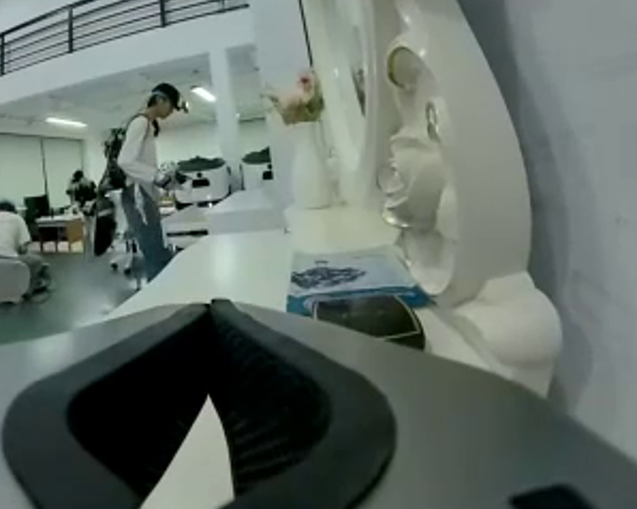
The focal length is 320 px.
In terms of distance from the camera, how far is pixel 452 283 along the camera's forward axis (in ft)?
0.67

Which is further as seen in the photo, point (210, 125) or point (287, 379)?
point (210, 125)

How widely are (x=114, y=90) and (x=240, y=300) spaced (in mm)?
4531

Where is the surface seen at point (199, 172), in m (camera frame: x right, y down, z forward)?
(-1.063, -0.720, 2.752)

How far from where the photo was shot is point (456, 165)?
6.78 inches

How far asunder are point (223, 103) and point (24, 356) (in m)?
3.75

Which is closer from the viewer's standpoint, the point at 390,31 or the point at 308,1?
the point at 390,31

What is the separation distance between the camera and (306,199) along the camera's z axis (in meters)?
0.75

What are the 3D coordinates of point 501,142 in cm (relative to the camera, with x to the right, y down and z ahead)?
(10.2, -5.3, 16.9)

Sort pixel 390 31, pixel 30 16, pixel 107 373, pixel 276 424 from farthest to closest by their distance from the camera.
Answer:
pixel 30 16 > pixel 390 31 > pixel 276 424 > pixel 107 373

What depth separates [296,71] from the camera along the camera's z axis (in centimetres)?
129.9

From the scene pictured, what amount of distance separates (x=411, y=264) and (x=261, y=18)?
1.49 meters

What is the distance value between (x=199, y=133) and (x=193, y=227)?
318.6cm

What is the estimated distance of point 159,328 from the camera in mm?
87

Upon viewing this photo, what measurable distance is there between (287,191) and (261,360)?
1.36 meters

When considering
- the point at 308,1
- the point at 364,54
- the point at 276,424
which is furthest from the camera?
the point at 308,1

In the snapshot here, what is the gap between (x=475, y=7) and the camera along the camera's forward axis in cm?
19.5

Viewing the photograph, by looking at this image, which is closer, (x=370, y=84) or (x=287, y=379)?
(x=287, y=379)

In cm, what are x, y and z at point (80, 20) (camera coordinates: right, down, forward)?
(-310.0, -303.0, 272.2)

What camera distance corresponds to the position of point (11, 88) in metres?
2.86

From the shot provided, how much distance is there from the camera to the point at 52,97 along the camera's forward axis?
3129 millimetres

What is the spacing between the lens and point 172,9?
2.86 meters

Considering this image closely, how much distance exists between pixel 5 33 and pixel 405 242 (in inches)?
241.05
